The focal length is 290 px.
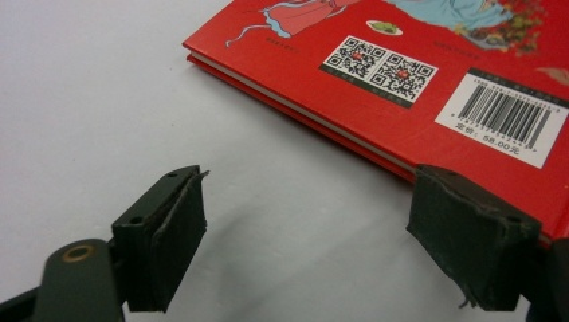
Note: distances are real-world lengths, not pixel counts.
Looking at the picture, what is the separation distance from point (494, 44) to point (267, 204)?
0.115 metres

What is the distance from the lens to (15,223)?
12.1 cm

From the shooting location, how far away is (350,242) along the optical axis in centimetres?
11.1

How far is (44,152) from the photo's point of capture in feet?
0.456

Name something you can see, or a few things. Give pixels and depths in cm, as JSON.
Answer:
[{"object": "book", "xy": [403, 86], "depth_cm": 11.4}]

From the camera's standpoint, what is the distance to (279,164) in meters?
0.130

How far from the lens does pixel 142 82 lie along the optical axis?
0.526 feet

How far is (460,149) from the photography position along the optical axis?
0.097 metres

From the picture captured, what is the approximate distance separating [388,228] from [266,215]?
0.159 ft

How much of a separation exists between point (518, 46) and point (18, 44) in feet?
0.888

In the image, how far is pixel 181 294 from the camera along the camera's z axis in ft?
0.343

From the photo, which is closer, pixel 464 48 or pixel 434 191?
pixel 434 191

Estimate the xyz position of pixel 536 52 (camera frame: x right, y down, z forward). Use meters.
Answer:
(0.098, -0.042, 0.113)

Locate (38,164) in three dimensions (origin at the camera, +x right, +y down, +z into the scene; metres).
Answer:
(-0.116, 0.001, 0.136)

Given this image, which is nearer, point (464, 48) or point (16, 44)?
point (464, 48)

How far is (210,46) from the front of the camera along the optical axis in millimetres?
152

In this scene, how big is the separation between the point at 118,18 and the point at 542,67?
0.231 metres

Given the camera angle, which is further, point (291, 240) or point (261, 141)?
point (261, 141)
